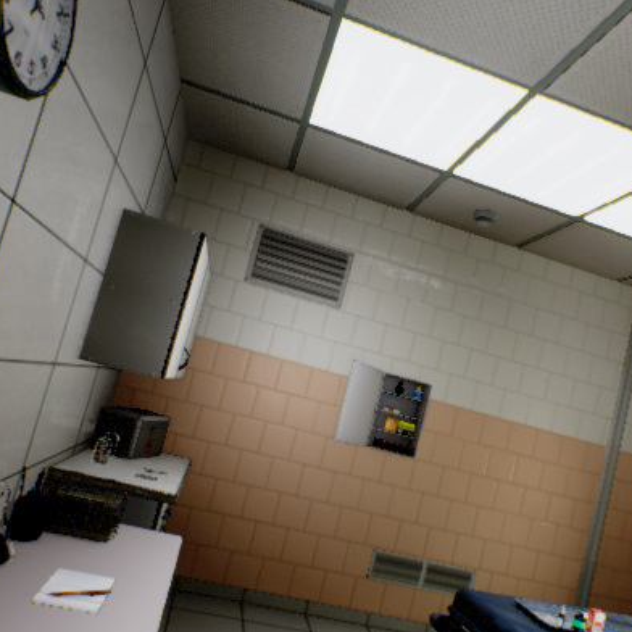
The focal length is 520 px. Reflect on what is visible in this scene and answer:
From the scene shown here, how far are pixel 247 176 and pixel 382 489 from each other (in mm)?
2688

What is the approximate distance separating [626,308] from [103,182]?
435cm

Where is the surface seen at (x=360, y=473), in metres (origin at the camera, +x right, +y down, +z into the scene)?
(0.35, 1.26, 4.00)

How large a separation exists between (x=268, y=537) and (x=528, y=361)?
259 cm

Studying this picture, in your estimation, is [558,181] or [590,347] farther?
[590,347]

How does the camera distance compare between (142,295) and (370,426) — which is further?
(370,426)

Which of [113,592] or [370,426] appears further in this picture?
[370,426]

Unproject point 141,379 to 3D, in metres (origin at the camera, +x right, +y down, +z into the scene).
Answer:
(-1.30, 0.49, 3.81)

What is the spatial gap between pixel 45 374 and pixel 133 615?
1186 mm

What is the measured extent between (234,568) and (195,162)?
3.11 m

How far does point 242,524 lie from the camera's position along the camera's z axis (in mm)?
3797

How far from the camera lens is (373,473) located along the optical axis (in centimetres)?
402

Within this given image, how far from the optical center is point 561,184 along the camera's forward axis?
3301mm

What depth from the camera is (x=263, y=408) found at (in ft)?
12.9

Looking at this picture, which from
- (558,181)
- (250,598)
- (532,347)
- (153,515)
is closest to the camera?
(153,515)

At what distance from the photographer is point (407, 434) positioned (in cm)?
399

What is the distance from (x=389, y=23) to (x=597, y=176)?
1.58 m

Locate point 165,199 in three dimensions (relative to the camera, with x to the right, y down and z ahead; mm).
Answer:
(-1075, -813, 3779)

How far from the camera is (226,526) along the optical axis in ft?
12.4

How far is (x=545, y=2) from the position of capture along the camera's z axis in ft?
6.84

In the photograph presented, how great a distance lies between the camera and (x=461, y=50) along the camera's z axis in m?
2.44

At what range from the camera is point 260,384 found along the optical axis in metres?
3.95

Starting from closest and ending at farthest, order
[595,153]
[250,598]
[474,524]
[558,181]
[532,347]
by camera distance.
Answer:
[595,153] → [558,181] → [250,598] → [474,524] → [532,347]
